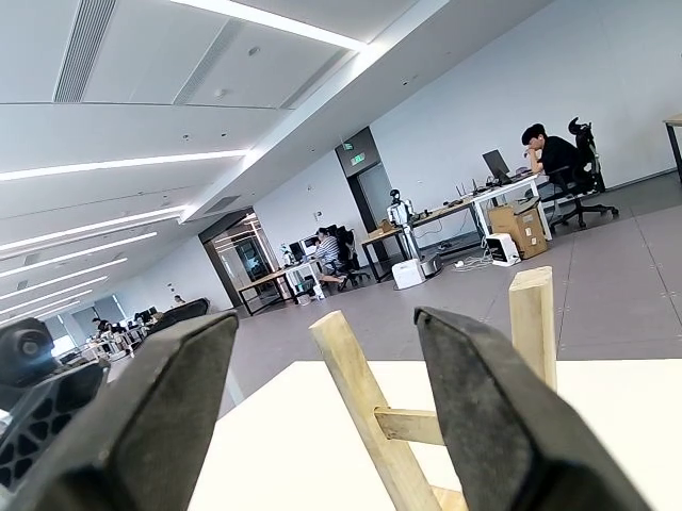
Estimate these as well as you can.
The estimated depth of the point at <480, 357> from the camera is 6.4 cm.
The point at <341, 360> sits 20.5 cm from the camera.
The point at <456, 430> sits 7.5 cm from the camera.
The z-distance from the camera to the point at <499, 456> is 5.6 cm.
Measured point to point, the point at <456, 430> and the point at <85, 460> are 7.2 cm apart.
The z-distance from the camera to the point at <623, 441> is 29.3 cm.
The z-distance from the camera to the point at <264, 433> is 58.6 cm.
